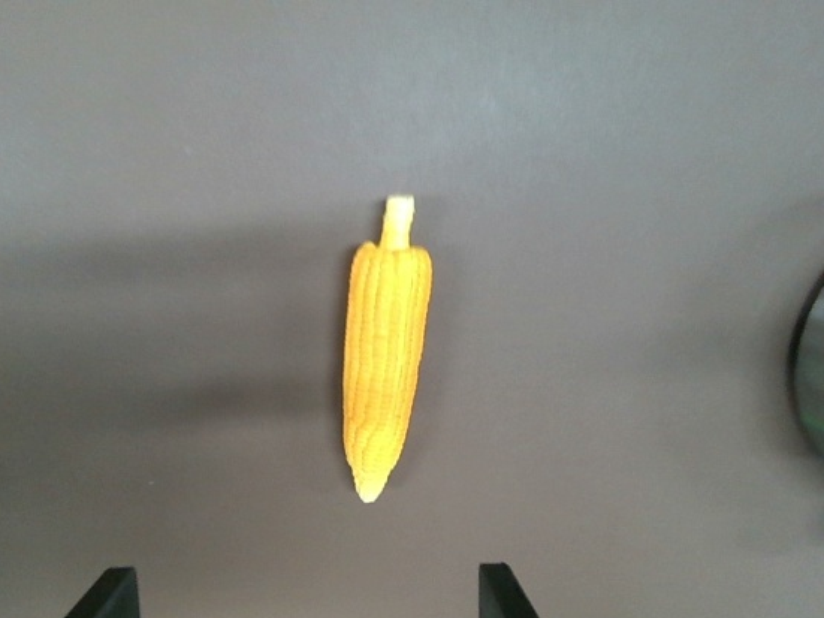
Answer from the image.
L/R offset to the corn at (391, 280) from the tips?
My estimate is 1.5 inches to the right.
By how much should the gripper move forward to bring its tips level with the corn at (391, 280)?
7.5 inches ahead.
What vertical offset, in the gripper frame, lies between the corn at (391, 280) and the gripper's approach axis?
3.4 inches up in the wrist view.
